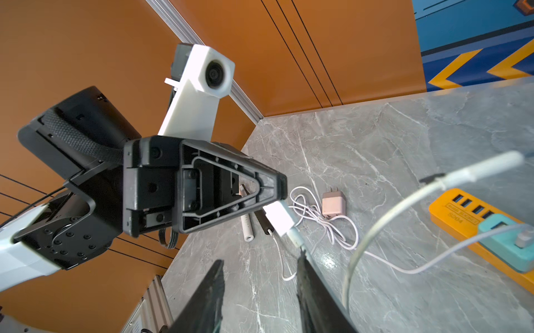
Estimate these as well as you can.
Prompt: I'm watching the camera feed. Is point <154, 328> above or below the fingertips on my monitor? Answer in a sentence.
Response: In the photo, point <154, 328> is below the fingertips.

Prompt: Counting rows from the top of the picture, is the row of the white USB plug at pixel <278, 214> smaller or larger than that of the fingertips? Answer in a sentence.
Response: The row number is smaller for the white USB plug at pixel <278, 214>.

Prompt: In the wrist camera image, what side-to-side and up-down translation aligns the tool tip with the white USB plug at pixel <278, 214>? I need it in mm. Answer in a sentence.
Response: It needs 10 millimetres right and 7 millimetres up.

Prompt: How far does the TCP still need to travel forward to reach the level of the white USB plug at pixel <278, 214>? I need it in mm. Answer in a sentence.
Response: I'd say 30 millimetres.

